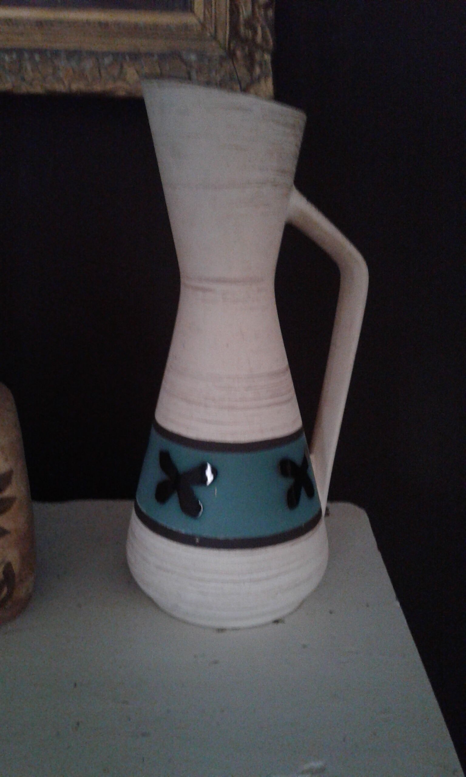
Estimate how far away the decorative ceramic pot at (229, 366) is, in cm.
39.7
